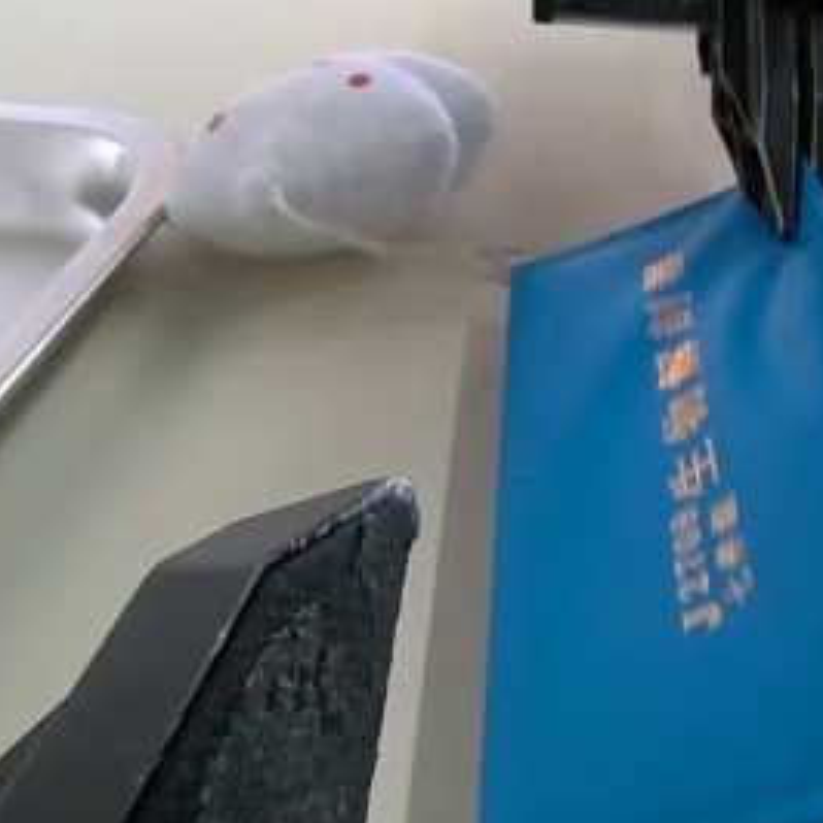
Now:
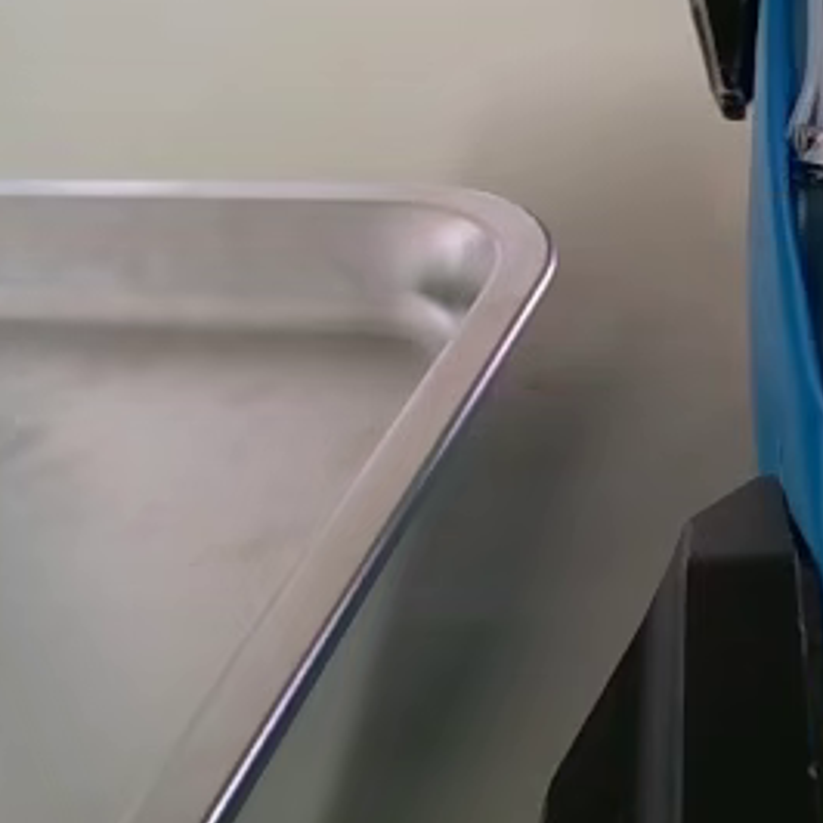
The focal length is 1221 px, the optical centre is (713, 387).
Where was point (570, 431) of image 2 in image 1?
[180, 321]
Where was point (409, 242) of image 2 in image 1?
[71, 160]
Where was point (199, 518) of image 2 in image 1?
out of view
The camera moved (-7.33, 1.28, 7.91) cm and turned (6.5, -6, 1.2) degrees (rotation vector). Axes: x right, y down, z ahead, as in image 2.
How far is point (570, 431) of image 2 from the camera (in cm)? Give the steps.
Match in image 1: (180, 321)
Lens distortion: small
With the camera's turn undone = (180, 321) rotated by (-6.5, 6, -1.2) degrees = (326, 469)
Disparity in x = 326 - 570 = -244 px
Pixels from centre = 326 - 713 = -387 px
Depth = (focal length * move right - pixels from centre * move ahead) / disparity = (1221 * (-7.33) - (-387) * 7.91) / (-244) = (-8949.93 - (-3061.17)) / (-244) = -5888.76 / (-244) = 24.1 cm
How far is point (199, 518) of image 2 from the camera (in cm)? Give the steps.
Match in image 1: out of view, so can't triangulate
Depth by eye ~ 22.6 cm
